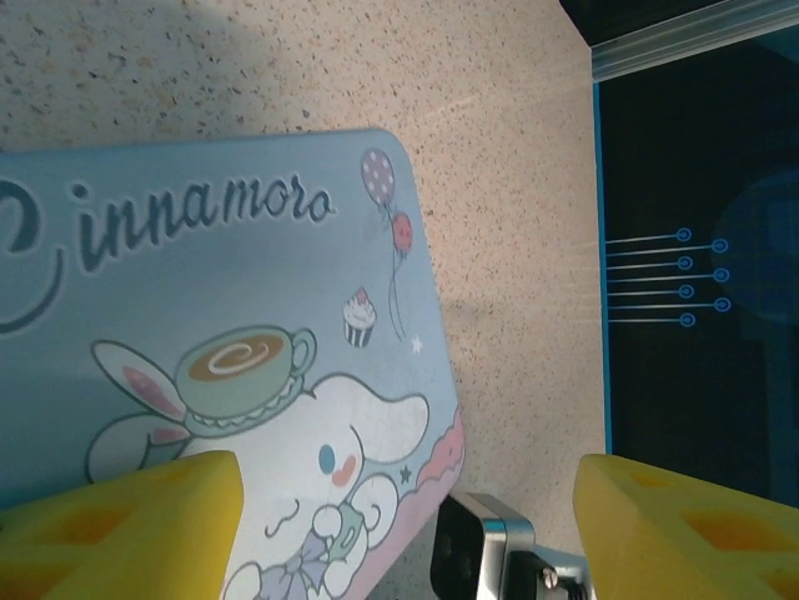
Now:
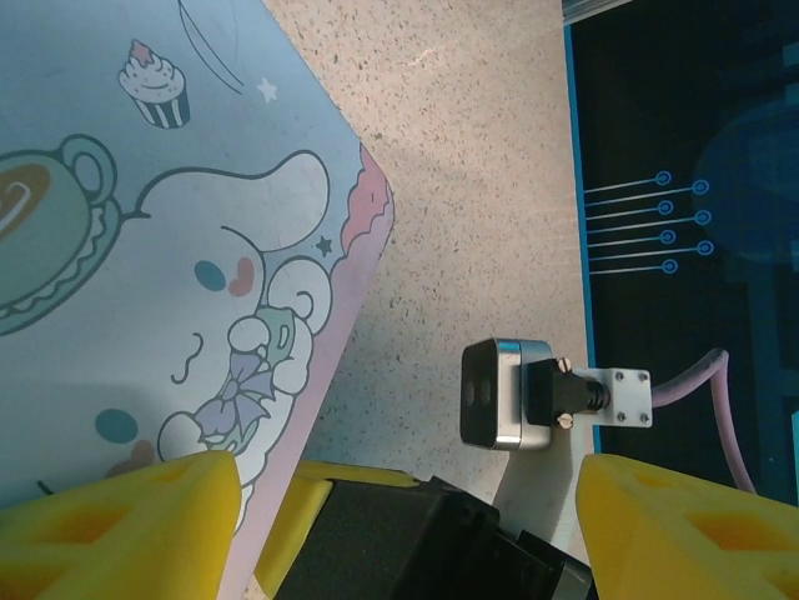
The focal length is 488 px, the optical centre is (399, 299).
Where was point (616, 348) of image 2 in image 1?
[631, 395]
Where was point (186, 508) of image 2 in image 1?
on the gripper
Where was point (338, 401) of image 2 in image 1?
hidden
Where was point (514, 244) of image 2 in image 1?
[542, 300]
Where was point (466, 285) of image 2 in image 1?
[498, 344]
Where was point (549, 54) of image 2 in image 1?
[579, 115]
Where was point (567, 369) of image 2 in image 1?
moved
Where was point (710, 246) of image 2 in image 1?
[728, 304]
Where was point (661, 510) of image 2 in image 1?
on the gripper
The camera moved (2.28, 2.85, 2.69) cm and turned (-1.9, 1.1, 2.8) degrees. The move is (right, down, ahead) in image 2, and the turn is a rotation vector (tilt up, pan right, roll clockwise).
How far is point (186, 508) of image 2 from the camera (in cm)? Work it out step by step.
Same point in image 1: it moves with the camera, so can't triangulate
Estimated depth ≈ 7.4 cm
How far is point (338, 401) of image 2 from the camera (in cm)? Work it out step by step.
Same point in image 1: hidden, so can't triangulate
Estimated depth ≈ 24.3 cm
